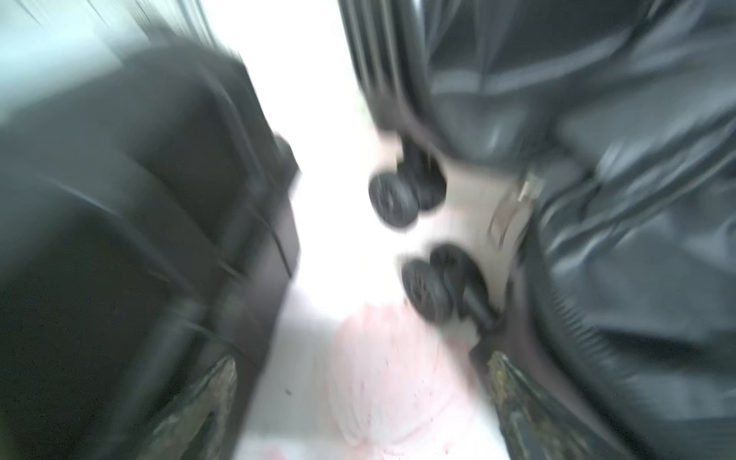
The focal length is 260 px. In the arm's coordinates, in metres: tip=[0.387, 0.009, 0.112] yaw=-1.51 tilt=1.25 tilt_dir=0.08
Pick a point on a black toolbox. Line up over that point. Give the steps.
Black toolbox: at (120, 198)
Going straight down, the gripper lands at: (370, 425)
Gap right in the image ≈ -0.071 m
Gap up in the image ≈ 0.027 m
Image right, in the arm's axes = (cos(yaw), sin(yaw)) = (cos(-1.51), sin(-1.51)) = (0.061, -0.998)
Image up, in the arm's axes = (-sin(yaw), cos(yaw)) = (0.998, 0.061)
Move = gap right × image right + gap up × image up = -0.071 × (0.061, -0.998) + 0.027 × (0.998, 0.061) = (0.023, 0.073) m
New position = tip + move = (0.387, 0.009) + (0.023, 0.073) = (0.410, 0.082) m
Distance to move = √(0.023² + 0.073²) = 0.077 m
Lined up before the move (within 0.02 m)? 0.077 ≥ 0.02, so no
